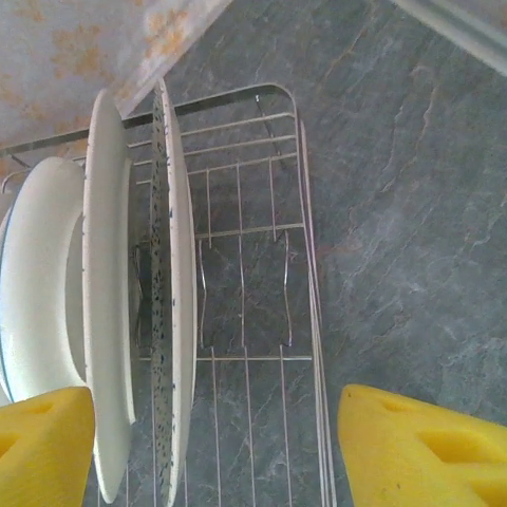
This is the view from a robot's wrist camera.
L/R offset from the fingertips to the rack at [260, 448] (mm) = 39 to the right
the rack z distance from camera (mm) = 355
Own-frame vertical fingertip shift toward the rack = down
